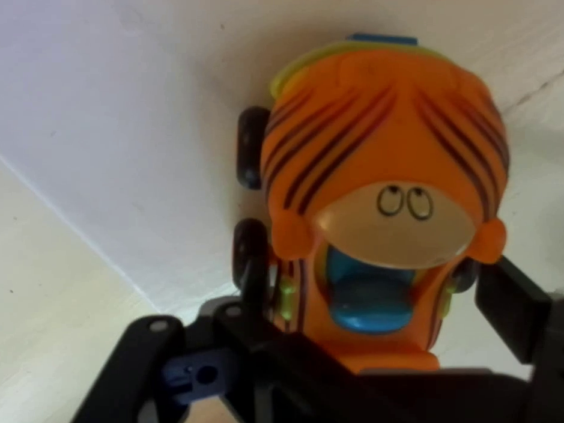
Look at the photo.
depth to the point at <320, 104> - 4.8 in
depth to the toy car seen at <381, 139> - 4.6 in
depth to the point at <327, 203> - 4.6 in
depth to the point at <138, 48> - 6.2 in
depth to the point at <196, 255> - 7.4 in
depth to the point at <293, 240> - 4.8 in
